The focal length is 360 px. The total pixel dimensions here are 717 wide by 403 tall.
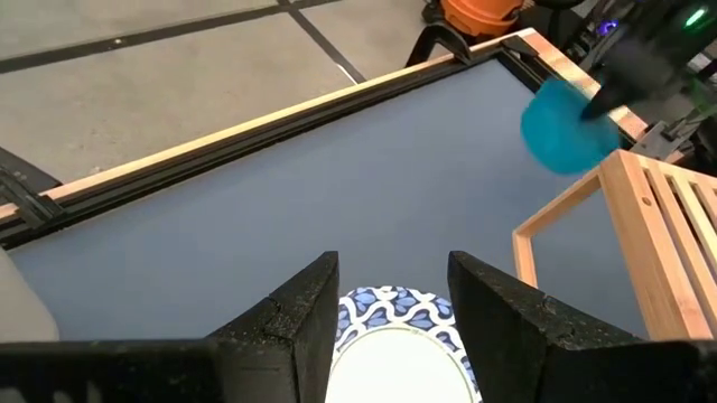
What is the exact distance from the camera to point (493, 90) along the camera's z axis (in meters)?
0.63

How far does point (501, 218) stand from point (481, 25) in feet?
7.12

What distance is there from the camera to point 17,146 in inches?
48.84

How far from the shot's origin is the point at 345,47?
204.0 cm

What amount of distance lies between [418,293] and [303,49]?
189.3 cm

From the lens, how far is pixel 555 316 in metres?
0.07

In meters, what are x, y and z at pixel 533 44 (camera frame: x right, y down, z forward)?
(0.360, -0.338, 0.754)

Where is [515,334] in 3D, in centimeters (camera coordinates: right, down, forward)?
(2.9, 2.4, 6.9)

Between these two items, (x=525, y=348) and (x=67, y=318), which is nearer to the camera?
(x=525, y=348)

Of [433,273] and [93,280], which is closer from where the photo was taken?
[93,280]

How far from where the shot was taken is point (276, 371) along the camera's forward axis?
50 mm

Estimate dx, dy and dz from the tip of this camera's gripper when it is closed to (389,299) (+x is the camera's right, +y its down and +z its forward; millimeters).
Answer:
(13, 61, 200)

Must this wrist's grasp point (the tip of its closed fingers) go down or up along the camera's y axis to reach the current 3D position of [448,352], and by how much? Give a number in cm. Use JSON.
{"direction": "down", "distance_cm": 11.0}

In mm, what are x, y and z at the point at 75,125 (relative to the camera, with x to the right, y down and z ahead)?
(-1067, -298, 1338)

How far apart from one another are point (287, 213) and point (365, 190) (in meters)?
0.10

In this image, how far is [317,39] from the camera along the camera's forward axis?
201.1 cm

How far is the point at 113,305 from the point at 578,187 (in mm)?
456

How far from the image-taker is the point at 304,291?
0.253 ft

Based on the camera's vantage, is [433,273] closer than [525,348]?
No

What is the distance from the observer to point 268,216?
1.296ft

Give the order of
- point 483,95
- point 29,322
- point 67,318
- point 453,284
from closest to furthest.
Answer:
1. point 453,284
2. point 29,322
3. point 67,318
4. point 483,95

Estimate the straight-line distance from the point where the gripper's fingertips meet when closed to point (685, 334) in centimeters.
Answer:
25.5

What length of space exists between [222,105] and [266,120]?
1272 mm

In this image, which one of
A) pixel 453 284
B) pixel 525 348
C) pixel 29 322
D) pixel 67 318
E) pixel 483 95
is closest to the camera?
pixel 525 348

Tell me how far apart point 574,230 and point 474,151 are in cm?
17.6

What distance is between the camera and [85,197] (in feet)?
1.12

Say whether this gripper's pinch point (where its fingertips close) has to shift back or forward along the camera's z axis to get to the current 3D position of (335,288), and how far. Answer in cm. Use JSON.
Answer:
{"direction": "back", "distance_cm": 1.9}
